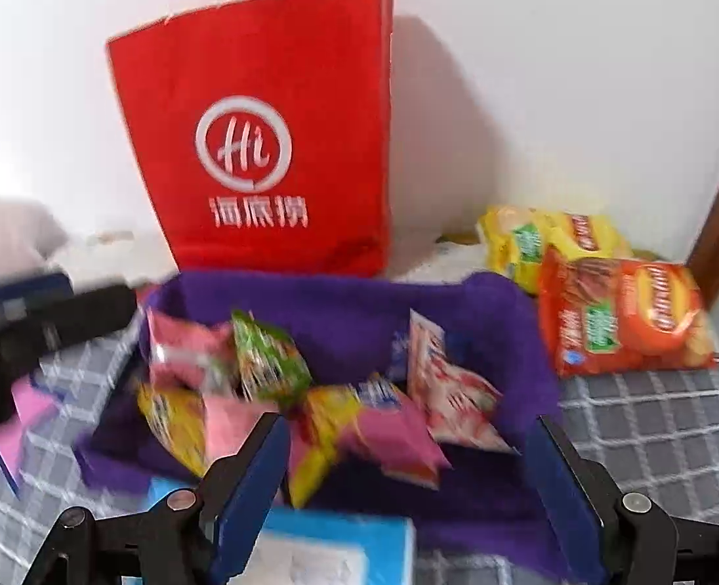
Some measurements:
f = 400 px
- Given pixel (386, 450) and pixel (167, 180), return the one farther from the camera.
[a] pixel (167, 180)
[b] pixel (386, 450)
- [a]
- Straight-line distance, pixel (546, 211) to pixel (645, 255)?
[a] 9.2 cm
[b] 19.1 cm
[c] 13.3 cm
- [b]
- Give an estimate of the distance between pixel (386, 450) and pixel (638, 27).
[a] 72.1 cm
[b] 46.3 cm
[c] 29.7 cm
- [b]
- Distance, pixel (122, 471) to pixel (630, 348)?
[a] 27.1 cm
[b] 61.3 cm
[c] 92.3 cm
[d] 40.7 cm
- [d]
